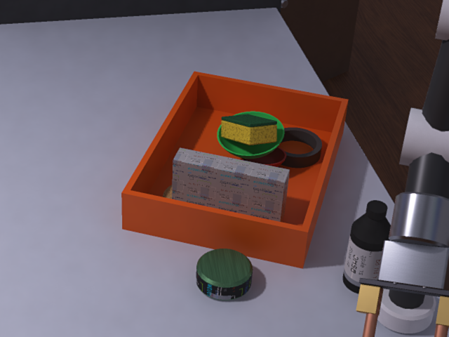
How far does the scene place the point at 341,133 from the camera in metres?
1.69

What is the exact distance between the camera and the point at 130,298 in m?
1.36

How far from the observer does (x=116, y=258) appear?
4.684 ft

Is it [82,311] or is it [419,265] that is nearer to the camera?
[419,265]

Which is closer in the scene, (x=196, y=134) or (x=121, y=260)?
(x=121, y=260)

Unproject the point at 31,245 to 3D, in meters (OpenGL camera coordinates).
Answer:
(-0.304, -0.121, -1.441)

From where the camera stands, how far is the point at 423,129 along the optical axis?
3.394ft

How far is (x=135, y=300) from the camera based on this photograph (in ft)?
4.45

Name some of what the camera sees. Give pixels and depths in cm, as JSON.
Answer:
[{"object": "bottle", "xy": [366, 245], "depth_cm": 133.3}, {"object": "box", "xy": [230, 184], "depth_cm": 147.7}]

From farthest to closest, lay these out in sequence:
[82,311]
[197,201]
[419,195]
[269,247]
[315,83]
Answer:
[315,83], [197,201], [269,247], [82,311], [419,195]

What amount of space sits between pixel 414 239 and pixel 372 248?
0.33m

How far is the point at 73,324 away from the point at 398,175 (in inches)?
62.11

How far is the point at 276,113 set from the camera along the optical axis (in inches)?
68.70

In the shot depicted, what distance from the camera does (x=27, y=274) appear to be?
4.555 ft

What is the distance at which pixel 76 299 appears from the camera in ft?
4.43

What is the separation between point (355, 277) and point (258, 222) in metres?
0.17

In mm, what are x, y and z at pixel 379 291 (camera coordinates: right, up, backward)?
(176, -139, -1036)

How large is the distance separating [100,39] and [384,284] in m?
1.13
